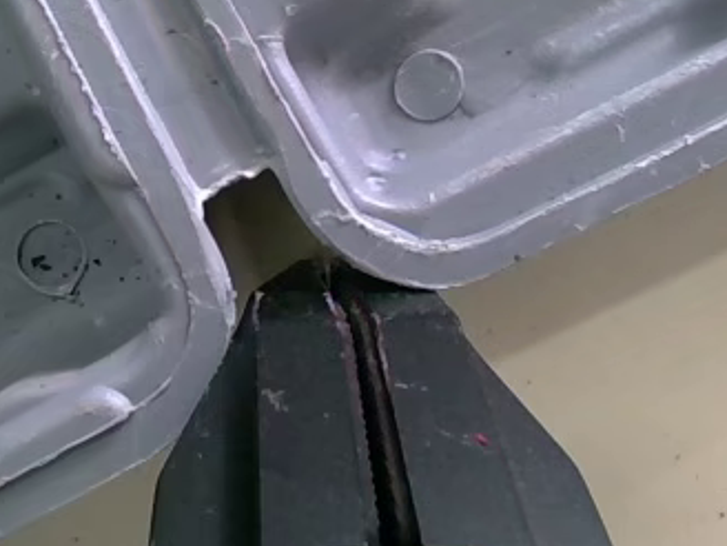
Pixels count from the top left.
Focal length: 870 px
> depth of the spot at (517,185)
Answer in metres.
About 0.086 metres.
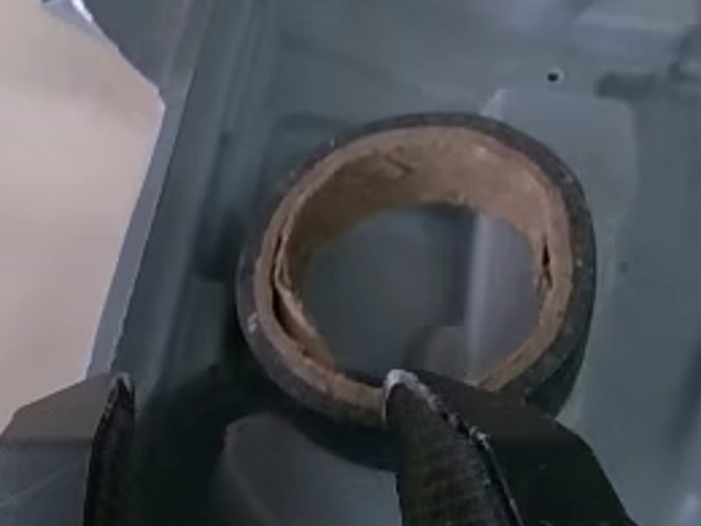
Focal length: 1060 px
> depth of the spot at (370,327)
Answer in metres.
About 0.140 metres.
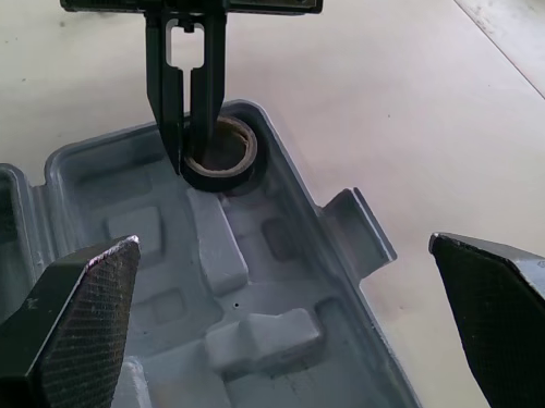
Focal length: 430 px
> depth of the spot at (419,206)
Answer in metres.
About 0.242 metres.
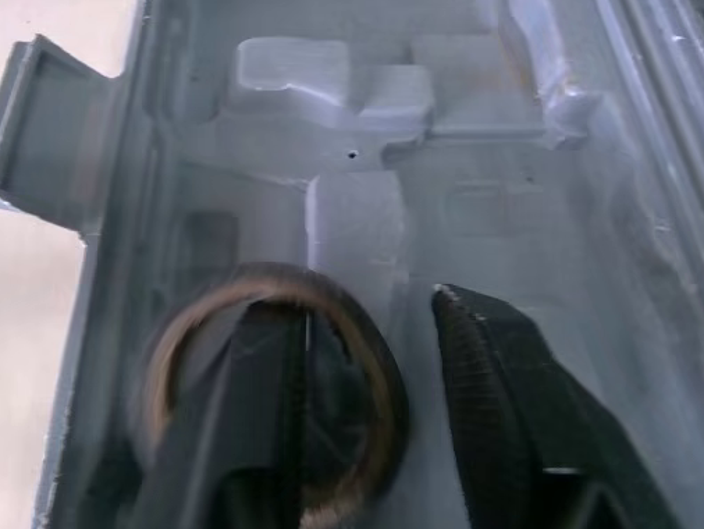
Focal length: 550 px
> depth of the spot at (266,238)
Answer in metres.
About 0.120 metres.
